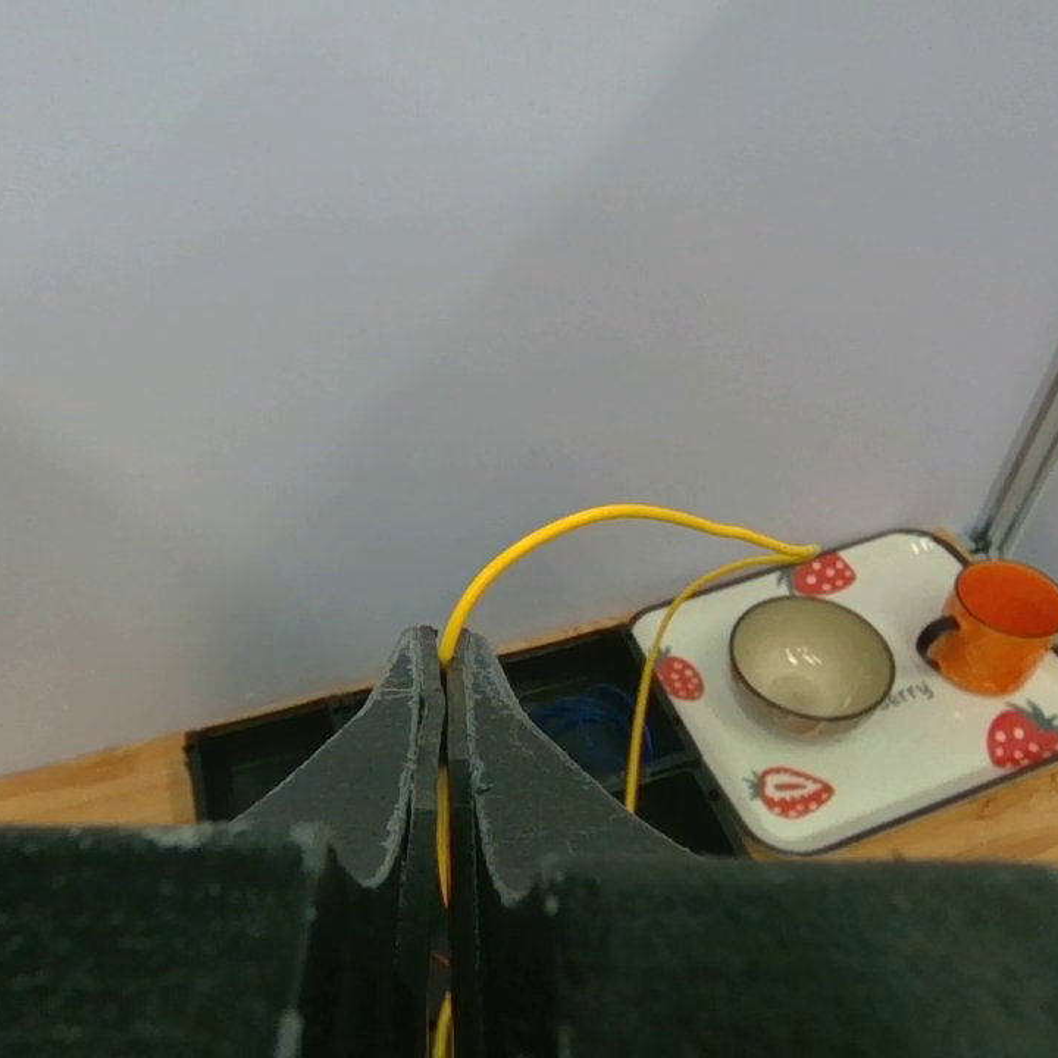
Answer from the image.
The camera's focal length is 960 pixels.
Q: camera to the white strawberry-print tray @ (944,744) distance pls
Answer in centimetres. No need to be exact.
A: 78 cm
Q: The glossy beige bowl — how wide is it in reality? Answer in centimetres. No need to be exact.
A: 13 cm
Q: distance camera the black divided tray @ (244,754)
Answer in centimetres. No need to be exact.
A: 78 cm
